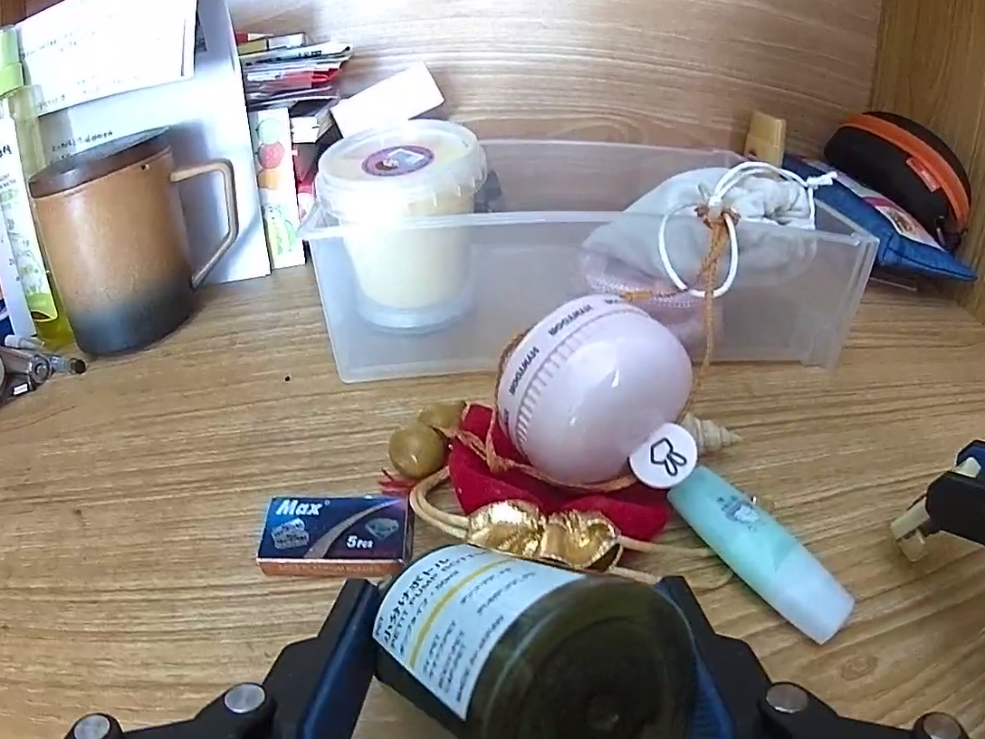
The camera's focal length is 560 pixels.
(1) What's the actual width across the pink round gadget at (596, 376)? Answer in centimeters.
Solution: roughly 5.7 cm
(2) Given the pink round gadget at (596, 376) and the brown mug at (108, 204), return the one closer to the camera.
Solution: Should be the pink round gadget.
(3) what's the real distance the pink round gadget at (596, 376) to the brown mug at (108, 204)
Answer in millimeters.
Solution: It's about 252 mm.
